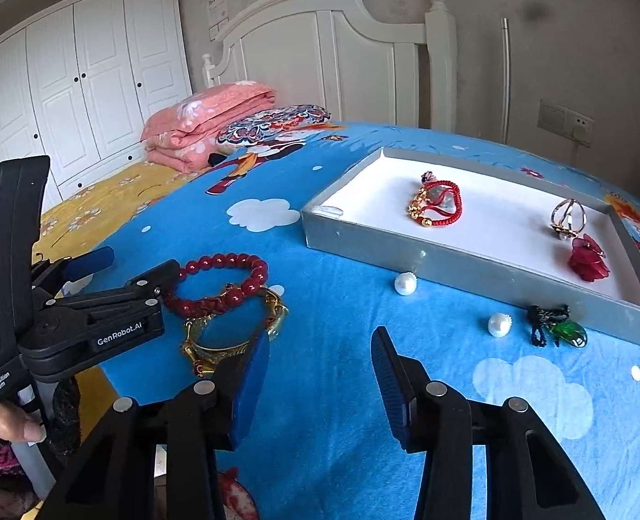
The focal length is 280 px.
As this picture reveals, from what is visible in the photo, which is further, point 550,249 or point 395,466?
point 550,249

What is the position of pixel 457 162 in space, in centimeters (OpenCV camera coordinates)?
(15.0, -10.7, 26.9)

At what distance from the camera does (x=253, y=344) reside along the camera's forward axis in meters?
0.101

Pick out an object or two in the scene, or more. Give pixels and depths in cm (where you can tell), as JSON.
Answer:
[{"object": "green pendant", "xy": [568, 332]}, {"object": "red bead bracelet", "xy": [226, 264]}, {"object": "gold bangle", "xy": [271, 316]}, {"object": "red cord bracelet", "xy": [441, 197]}, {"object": "red flower", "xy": [589, 261]}, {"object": "grey tray", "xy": [454, 261], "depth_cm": 15.4}]

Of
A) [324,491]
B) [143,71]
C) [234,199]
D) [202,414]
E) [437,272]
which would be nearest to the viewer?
[202,414]

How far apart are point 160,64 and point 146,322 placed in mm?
2321

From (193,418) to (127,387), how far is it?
11.7cm

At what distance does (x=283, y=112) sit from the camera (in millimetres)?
817

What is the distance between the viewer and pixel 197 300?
0.584 feet

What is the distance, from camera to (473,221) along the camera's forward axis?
219 mm

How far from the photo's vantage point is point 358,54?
30.55 inches

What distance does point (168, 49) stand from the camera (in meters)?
1.454

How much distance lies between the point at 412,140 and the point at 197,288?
1.311ft

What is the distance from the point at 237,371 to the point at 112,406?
1.77 inches

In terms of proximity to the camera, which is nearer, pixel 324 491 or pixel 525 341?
pixel 324 491

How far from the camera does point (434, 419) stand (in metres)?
0.065

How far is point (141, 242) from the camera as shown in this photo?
0.870 ft

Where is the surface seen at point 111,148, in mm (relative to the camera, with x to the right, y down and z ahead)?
(-1521, -829, 1517)
